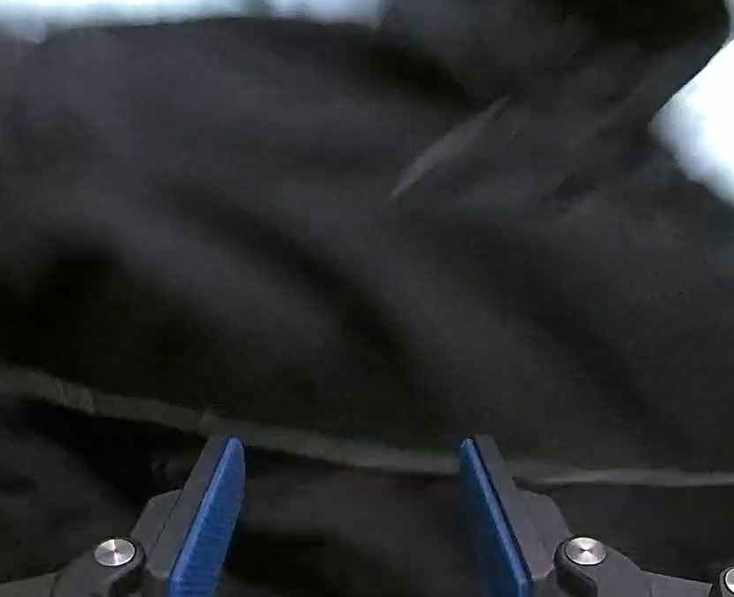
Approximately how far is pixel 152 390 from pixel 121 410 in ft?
0.036

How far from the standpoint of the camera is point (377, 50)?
0.233 metres

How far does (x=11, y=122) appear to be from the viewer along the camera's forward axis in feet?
0.534

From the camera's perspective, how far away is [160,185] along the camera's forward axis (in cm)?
17.6

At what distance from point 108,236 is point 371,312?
0.294 feet

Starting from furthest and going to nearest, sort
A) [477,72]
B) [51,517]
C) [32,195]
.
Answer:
[477,72]
[32,195]
[51,517]

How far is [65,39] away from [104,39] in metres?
0.018

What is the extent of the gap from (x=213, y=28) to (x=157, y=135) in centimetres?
6.9

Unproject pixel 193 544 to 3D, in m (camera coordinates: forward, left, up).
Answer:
(0.078, 0.028, -0.039)

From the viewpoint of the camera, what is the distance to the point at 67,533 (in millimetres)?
122

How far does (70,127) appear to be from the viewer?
17.2cm

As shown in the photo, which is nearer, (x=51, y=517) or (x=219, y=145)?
(x=51, y=517)

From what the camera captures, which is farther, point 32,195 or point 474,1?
point 474,1

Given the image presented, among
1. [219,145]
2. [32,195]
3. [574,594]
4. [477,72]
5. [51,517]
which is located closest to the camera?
[574,594]

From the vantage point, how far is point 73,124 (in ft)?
0.570

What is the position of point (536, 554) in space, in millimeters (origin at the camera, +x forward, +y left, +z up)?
(75, -27, -40)

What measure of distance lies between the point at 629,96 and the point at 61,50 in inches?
12.11

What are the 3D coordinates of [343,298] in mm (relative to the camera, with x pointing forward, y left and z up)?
(181, 8, 0)

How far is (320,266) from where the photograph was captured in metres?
0.183

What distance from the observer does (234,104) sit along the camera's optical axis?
201 mm

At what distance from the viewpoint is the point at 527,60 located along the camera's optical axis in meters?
0.268

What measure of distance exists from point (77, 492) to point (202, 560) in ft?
0.235

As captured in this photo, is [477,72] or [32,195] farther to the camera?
[477,72]
